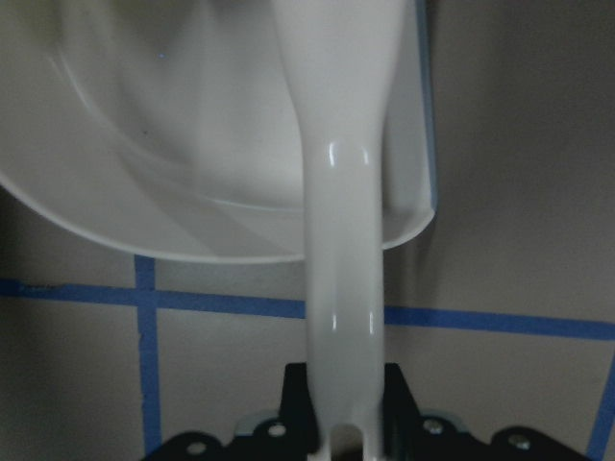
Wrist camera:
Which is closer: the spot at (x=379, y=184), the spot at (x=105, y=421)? spot at (x=379, y=184)
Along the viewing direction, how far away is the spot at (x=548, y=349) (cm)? 21.9
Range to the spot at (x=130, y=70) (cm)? 18.7
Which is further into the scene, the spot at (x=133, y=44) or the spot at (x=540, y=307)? spot at (x=540, y=307)
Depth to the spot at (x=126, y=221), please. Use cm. 16.7
